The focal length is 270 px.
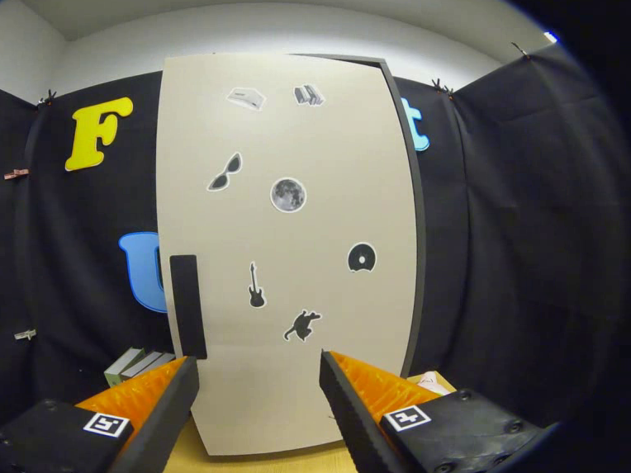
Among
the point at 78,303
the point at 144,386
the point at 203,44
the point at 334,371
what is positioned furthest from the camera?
the point at 203,44

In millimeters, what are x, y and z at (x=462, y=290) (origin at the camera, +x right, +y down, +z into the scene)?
(637, 247, 1014)

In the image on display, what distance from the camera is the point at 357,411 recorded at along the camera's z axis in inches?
3.33

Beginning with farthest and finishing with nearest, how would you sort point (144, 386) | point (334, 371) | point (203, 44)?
1. point (203, 44)
2. point (334, 371)
3. point (144, 386)

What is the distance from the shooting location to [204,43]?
889 millimetres

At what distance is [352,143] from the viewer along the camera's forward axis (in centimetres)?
33.2

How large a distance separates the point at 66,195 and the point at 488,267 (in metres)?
1.676

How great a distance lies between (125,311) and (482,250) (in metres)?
1.393

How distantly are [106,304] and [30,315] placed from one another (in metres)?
0.391

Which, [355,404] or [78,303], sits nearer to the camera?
[355,404]

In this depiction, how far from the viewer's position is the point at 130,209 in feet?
2.286

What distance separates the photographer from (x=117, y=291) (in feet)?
2.254

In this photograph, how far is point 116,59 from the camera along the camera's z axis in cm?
75.6

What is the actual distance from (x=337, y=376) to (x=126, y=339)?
0.904m

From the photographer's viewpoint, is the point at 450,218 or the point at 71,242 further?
the point at 450,218

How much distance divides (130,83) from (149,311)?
0.974m

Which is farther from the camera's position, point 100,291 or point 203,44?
point 203,44

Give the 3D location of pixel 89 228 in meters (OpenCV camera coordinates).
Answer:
(-0.724, -0.038, 0.656)

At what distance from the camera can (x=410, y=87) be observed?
38.13 inches

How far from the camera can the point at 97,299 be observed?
64.9 cm

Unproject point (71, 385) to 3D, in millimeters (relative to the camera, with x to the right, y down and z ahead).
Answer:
(-793, 606, 492)

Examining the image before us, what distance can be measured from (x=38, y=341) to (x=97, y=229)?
2.042 ft

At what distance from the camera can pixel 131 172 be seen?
696mm
